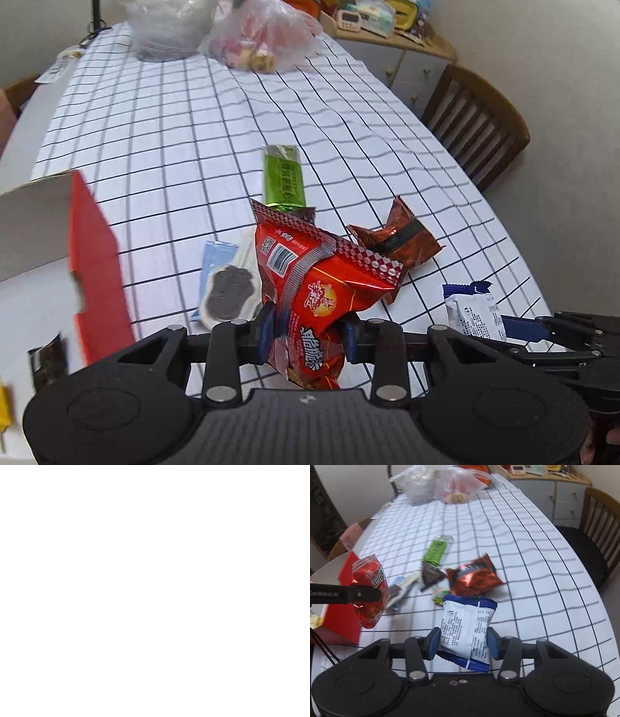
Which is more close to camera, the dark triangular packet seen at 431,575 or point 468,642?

point 468,642

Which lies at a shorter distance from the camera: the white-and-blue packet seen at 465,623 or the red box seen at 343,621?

the white-and-blue packet

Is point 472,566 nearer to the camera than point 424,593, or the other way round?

point 472,566

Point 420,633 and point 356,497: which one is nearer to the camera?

point 420,633

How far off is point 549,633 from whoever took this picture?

215mm

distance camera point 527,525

382mm

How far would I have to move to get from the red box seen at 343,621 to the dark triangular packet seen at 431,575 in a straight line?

219mm

